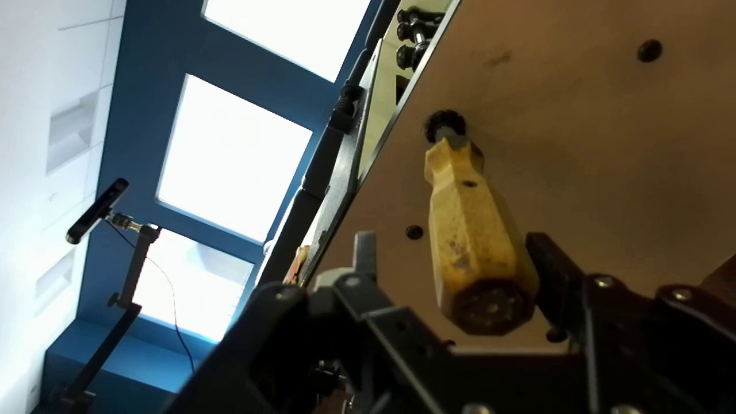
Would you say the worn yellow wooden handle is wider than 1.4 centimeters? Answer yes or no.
yes
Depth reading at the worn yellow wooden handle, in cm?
Looks like 15.0 centimeters.
